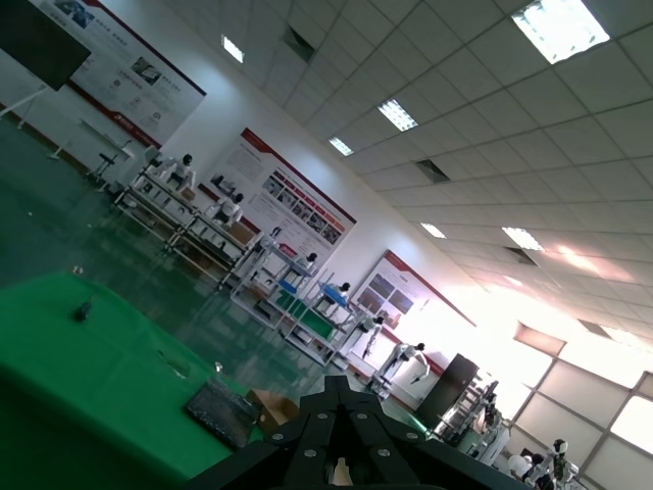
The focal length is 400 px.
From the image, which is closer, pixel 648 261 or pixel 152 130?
pixel 648 261

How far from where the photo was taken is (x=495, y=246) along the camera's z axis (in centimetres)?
702.7

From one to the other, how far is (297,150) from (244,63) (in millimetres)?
1859

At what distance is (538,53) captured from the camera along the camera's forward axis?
3.221 metres

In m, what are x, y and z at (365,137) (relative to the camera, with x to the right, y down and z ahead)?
(0.698, -1.761, 6.662)

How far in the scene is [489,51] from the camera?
3.528 m

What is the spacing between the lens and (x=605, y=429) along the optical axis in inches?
271.98

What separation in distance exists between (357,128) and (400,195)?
184.0cm

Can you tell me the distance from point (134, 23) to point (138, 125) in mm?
1868

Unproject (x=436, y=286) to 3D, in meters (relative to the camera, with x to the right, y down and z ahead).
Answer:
(2.431, 0.932, 8.663)

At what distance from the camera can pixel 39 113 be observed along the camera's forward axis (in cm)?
678.4

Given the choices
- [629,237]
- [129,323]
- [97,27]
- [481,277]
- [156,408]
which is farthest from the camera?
[481,277]

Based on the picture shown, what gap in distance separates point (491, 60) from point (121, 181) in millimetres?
6173

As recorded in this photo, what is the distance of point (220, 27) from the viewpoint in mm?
6646

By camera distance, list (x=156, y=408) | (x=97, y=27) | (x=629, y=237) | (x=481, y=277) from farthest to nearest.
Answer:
(x=481, y=277) > (x=97, y=27) > (x=629, y=237) > (x=156, y=408)

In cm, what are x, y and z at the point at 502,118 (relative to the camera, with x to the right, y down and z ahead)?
(186.5, -129.7, 415.2)

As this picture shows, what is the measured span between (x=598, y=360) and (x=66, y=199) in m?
9.427

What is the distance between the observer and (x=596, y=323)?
699.7 cm

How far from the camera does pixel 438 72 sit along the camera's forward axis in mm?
4198

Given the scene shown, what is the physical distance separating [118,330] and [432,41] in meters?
3.914

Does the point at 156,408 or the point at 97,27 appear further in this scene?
the point at 97,27

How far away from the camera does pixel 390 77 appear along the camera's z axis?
4.808 m

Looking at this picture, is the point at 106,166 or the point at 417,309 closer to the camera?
the point at 106,166
